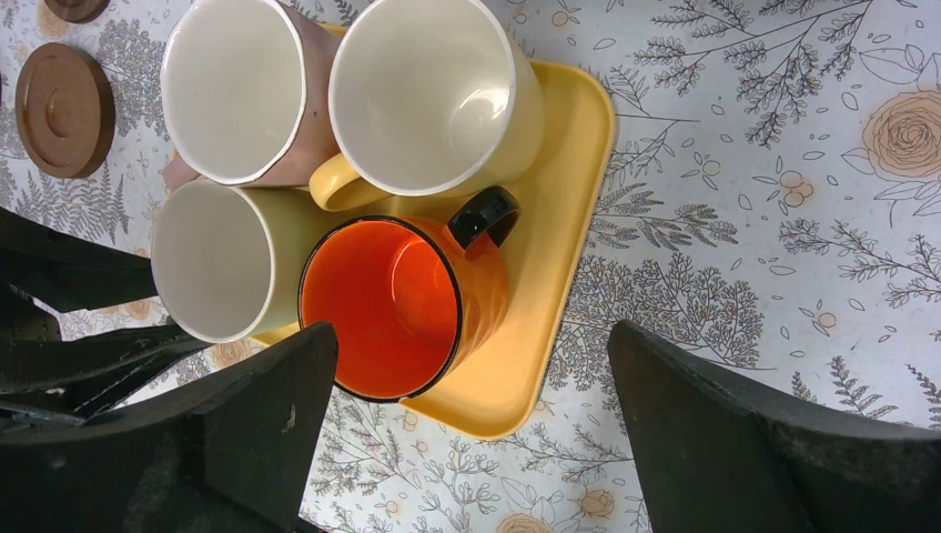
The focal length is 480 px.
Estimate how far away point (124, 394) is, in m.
0.256
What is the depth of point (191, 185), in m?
0.229
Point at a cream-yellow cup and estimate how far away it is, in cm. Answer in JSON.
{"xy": [436, 93], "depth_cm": 25.9}
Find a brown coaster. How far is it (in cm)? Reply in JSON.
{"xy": [63, 89], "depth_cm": 39.6}
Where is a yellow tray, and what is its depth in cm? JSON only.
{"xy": [482, 400], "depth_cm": 30.1}
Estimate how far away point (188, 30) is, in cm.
21.0
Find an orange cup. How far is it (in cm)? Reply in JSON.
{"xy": [403, 282], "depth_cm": 30.3}
